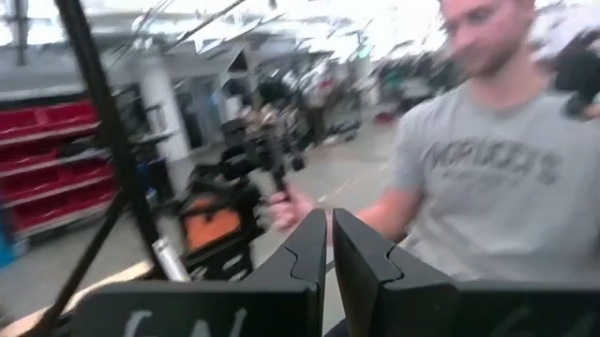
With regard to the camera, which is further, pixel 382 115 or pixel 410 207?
pixel 382 115

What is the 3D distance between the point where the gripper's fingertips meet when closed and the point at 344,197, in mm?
3323

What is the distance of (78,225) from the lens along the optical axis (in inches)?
147.63

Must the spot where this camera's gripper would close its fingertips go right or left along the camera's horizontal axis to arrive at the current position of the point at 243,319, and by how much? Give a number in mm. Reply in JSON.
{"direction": "left", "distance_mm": 17}

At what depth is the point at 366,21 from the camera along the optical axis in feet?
16.434

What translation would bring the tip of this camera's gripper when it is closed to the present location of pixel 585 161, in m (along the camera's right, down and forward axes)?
(0.394, -0.034, 0.320)

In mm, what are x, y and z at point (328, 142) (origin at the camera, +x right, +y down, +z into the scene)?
(465, -519, 5445)

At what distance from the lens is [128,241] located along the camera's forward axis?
2912mm

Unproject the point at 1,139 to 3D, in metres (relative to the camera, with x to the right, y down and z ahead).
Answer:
(-3.368, -0.356, 3.364)

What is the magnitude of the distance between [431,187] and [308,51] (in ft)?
16.330

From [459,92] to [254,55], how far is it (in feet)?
16.248

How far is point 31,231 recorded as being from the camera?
3512 mm

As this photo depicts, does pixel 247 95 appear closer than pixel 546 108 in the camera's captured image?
No

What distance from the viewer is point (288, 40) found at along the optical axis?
505.4cm

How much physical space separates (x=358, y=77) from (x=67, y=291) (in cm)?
523.2

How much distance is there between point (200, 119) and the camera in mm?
4913

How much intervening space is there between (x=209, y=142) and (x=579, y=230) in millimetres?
5004

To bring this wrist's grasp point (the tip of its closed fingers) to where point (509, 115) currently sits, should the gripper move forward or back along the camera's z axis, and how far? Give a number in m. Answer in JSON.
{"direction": "forward", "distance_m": 0.377}

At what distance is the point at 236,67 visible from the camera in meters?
5.021

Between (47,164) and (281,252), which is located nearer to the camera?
(281,252)

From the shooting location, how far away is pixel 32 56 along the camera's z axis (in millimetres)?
3767

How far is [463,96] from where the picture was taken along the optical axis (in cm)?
54.1

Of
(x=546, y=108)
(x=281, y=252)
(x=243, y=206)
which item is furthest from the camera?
(x=243, y=206)

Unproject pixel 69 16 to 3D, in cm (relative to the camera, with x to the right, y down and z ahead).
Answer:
(-40.6, -27.1, 52.4)

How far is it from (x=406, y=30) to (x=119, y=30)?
170.13 inches

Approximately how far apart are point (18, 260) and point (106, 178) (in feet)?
3.937

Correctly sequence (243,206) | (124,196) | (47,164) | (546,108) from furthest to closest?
(47,164) > (243,206) > (124,196) > (546,108)
